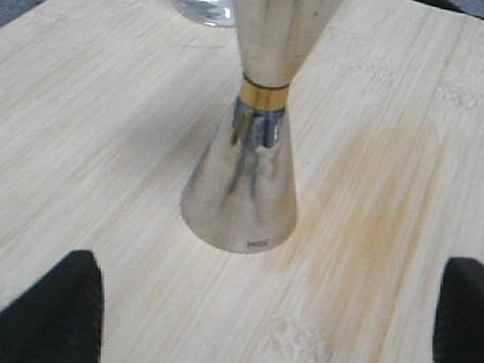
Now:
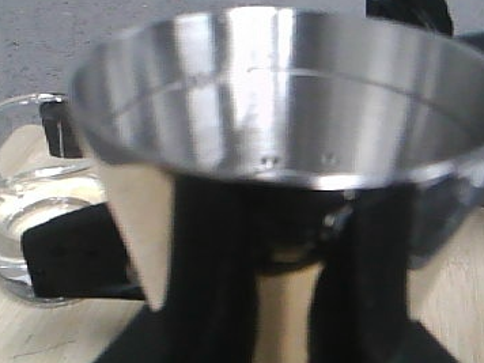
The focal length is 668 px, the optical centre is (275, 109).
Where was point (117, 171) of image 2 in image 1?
moved
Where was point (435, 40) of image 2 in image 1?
moved
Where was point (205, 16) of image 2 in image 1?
moved
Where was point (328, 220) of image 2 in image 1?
moved
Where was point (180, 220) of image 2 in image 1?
on the gripper
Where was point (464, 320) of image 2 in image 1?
out of view
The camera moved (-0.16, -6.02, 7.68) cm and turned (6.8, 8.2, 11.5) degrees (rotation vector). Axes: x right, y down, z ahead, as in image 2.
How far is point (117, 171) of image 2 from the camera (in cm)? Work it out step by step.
In image 1: it moved, so can't triangulate
Estimated depth ≈ 7.1 cm
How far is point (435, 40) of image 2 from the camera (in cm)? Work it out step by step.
In image 1: it moved, so can't triangulate
Estimated depth ≈ 10.8 cm
